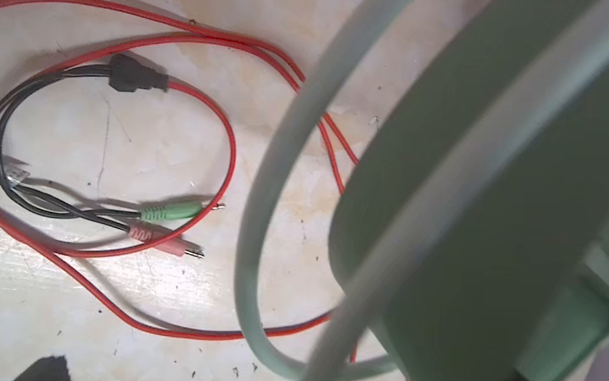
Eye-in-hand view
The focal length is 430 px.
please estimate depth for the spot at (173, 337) 0.262 metres
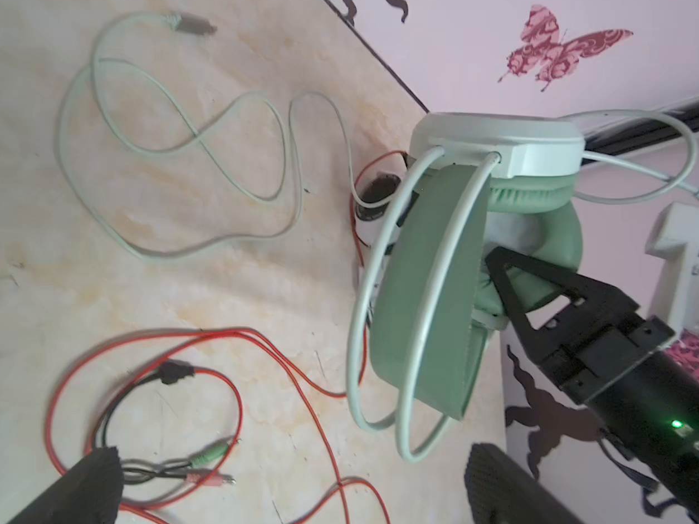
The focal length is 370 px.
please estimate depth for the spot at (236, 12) 0.405 metres
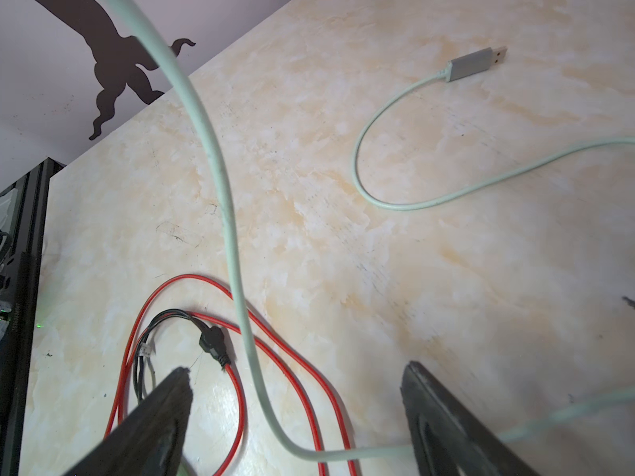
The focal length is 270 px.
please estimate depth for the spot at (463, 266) 0.185 metres
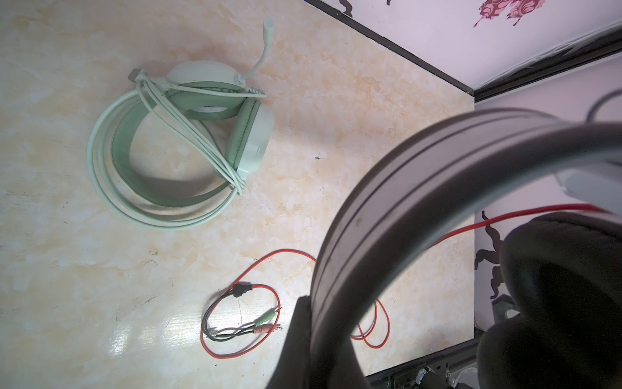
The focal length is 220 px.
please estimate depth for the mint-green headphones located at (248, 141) 0.274 metres
